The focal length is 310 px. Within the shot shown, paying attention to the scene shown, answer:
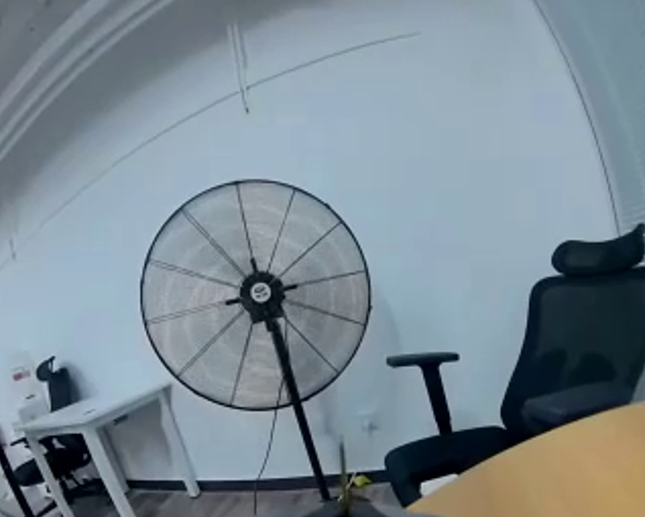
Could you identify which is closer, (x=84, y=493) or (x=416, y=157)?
(x=416, y=157)

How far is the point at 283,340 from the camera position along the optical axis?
105.0cm

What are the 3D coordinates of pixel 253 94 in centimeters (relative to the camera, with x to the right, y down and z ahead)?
(-34.4, -83.1, 154.7)

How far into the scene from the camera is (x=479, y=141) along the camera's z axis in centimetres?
120.5

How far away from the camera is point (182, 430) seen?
1532 mm

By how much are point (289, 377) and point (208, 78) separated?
162.2 centimetres

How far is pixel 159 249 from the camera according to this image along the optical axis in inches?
37.70

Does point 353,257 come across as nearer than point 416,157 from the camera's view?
Yes

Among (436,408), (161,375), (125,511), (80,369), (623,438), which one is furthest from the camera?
(80,369)

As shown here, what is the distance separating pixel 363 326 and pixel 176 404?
127.4cm

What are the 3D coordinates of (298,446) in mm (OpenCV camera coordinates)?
(-137, 926, 1335)

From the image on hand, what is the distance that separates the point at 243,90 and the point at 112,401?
172.2cm

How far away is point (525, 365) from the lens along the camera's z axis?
2.763 ft

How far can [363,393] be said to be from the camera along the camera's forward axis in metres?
1.28

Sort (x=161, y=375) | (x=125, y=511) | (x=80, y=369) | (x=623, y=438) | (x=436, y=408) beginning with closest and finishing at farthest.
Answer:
(x=623, y=438)
(x=436, y=408)
(x=125, y=511)
(x=161, y=375)
(x=80, y=369)

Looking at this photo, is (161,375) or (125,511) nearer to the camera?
(125,511)

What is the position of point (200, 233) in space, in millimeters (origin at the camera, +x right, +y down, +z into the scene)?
(-398, -94, 1012)

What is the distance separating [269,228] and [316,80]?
0.87 metres

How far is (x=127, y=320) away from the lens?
5.471 ft

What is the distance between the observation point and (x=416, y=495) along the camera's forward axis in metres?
0.55

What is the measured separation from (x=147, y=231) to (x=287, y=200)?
104.2cm

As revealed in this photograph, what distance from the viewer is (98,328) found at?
1.73 meters

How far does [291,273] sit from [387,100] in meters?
0.90
